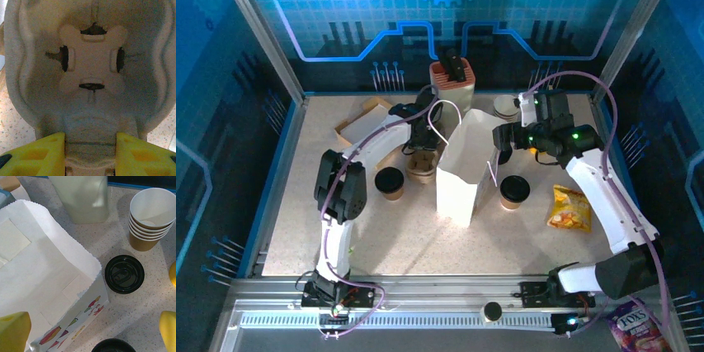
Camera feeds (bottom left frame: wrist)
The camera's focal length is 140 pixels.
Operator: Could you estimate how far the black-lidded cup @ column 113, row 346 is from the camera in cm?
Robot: It's about 23.0 centimeters away.
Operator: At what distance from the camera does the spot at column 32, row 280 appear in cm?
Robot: It's roughly 24.2 centimeters from the lens.
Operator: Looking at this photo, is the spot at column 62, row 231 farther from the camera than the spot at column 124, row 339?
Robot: no
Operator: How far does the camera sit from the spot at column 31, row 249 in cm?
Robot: Roughly 19.6 centimeters.
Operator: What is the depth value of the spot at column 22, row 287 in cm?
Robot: Maybe 23.4 centimeters.
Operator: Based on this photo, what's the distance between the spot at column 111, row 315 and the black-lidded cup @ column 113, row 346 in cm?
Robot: Straight line: 11.0 centimeters.
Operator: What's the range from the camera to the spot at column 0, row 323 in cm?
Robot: The depth is 7.5 centimeters.
